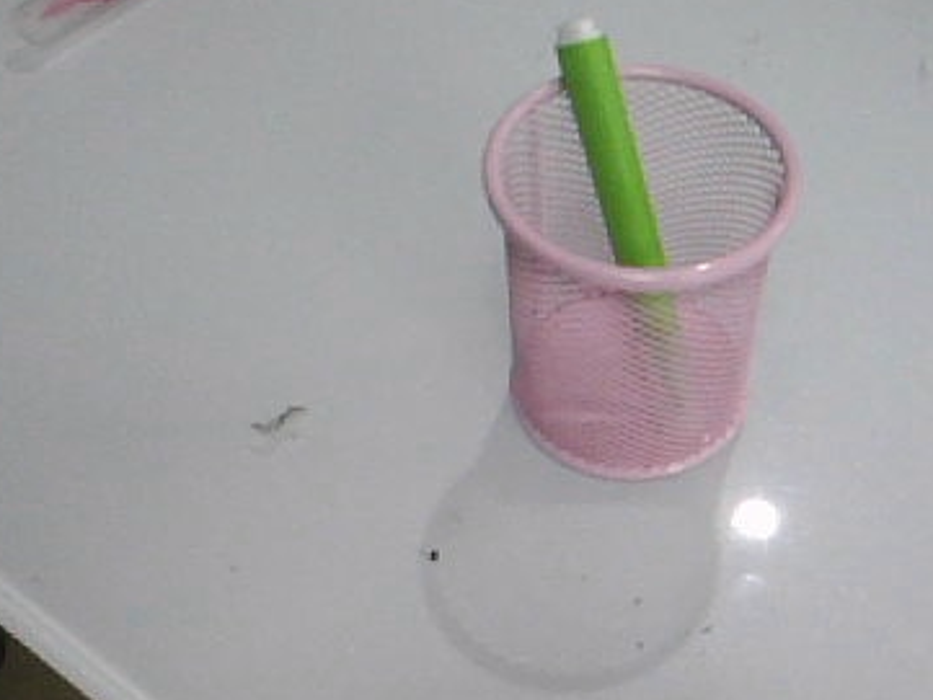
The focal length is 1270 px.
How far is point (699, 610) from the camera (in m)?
0.388
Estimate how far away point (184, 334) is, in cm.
43.8
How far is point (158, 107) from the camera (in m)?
0.501
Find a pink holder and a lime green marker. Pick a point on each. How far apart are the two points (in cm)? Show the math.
Pink holder: at (631, 355), depth ≈ 36.3 cm
Lime green marker: at (587, 58), depth ≈ 35.7 cm
Gap in the image plane ≈ 8.3 cm
Depth gap = 36.3 - 35.7 = 0.6 cm
Total distance = √(gap in the image plane² + depth gap²) = √(8.3² + 0.6²) = 8.3 cm
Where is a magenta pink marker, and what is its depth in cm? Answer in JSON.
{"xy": [63, 6], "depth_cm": 52.7}
